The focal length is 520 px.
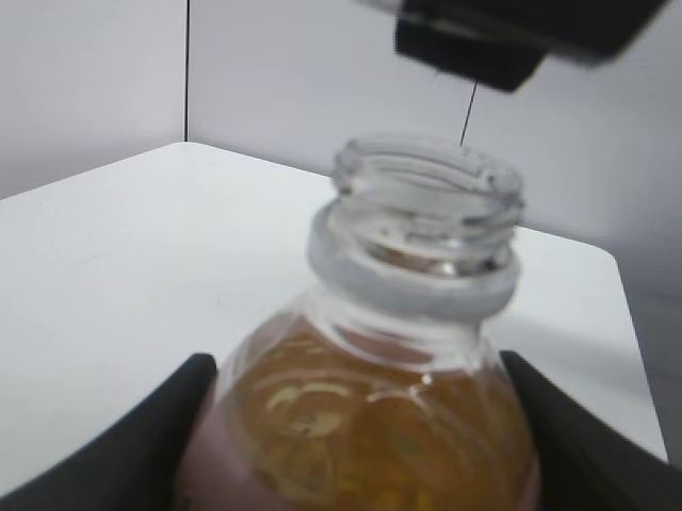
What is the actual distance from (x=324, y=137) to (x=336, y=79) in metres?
0.069

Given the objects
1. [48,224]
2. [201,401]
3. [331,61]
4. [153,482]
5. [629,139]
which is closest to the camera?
[153,482]

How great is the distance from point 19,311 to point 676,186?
1.852 ft

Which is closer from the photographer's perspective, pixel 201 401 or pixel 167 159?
pixel 201 401

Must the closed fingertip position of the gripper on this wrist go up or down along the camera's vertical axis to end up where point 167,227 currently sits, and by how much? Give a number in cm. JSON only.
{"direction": "up", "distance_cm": 4.5}

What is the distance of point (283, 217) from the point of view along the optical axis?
517mm

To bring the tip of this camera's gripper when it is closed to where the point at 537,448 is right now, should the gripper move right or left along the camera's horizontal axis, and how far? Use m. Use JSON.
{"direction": "right", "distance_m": 0.032}

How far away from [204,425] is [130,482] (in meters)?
0.032

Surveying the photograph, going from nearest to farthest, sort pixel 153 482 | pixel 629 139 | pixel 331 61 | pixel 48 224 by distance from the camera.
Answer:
pixel 153 482, pixel 48 224, pixel 629 139, pixel 331 61

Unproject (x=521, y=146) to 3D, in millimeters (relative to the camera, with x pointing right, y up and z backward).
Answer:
(189, 96, -551)

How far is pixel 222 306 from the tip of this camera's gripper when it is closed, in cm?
26.4

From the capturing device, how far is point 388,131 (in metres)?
0.596

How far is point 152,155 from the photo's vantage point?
61.4cm

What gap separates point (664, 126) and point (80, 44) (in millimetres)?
580

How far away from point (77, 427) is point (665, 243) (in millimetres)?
540

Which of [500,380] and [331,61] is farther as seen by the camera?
[331,61]

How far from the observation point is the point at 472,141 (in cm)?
56.8

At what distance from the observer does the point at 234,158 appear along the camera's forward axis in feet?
2.124

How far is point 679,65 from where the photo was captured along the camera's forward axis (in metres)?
0.477

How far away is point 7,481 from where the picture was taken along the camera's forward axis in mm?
228

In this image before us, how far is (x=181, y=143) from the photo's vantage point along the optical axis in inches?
26.28

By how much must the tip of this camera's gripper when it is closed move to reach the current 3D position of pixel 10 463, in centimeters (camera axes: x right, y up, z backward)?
(-15.1, -6.6, -11.6)

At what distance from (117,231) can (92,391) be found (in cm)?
19.2

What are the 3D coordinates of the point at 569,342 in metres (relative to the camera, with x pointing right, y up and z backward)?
(0.169, -0.077, -0.390)

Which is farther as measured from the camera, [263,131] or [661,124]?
[263,131]

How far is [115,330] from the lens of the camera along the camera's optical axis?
0.329 m

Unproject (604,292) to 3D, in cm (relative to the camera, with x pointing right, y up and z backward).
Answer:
(23.4, -4.8, -46.8)
